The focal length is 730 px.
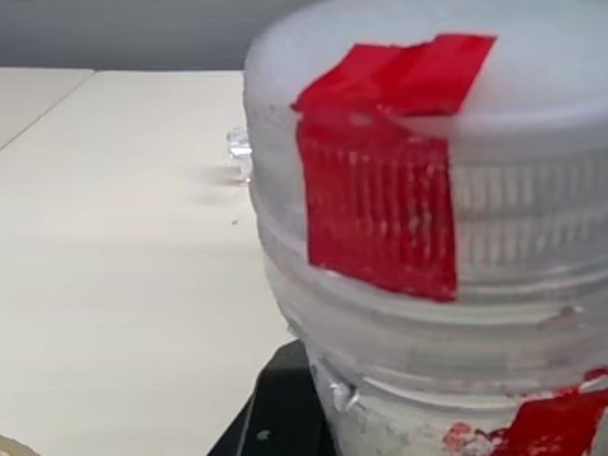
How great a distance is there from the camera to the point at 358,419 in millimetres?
60

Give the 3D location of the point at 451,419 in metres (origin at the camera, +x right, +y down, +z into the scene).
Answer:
(0.011, 0.015, 0.055)

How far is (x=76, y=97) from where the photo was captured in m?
0.606

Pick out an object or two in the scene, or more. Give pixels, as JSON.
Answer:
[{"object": "cap", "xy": [486, 65]}]

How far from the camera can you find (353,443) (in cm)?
6.2

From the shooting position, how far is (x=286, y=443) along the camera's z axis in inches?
2.49

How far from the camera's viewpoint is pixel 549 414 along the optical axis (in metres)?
0.053

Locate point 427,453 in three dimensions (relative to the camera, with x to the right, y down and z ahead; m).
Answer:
(0.010, 0.018, 0.057)

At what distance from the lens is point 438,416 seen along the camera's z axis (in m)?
0.055

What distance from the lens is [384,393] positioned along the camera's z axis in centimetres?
5.7

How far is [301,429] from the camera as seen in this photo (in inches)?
2.54
